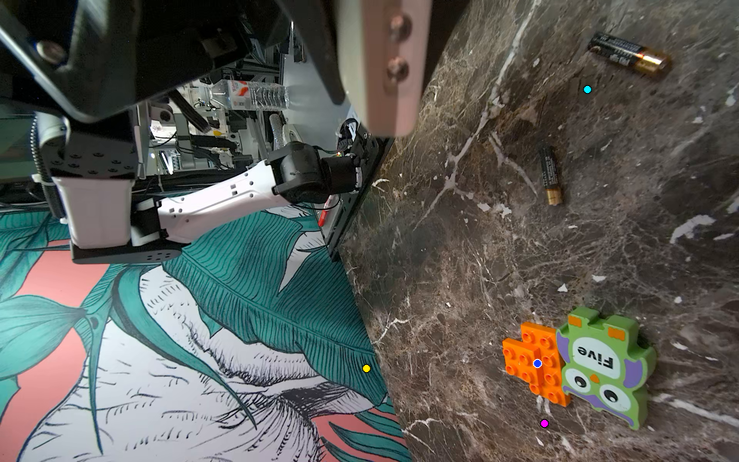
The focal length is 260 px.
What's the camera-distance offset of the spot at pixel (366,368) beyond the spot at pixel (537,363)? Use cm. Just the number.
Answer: 41.2
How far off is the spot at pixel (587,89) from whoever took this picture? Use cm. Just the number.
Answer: 18.2
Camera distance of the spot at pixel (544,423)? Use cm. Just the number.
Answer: 26.0
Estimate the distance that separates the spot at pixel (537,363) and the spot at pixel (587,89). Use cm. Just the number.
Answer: 21.1
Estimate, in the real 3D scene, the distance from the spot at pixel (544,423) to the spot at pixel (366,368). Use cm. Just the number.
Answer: 45.1
